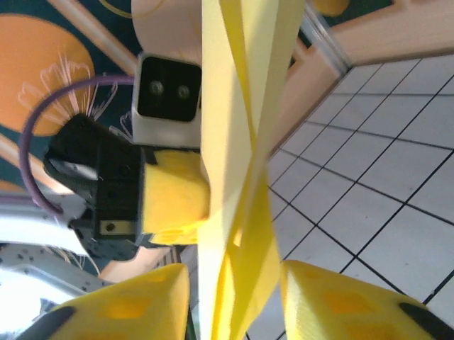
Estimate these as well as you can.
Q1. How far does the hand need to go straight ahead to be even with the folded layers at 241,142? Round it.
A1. 2 cm or so.

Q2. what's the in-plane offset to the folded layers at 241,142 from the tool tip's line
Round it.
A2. 0 cm right and 4 cm up should do it.

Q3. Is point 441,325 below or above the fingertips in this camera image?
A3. Point 441,325 appears below the fingertips in the camera image.

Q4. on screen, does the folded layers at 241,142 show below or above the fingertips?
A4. The folded layers at 241,142 appears above the fingertips in the photo.

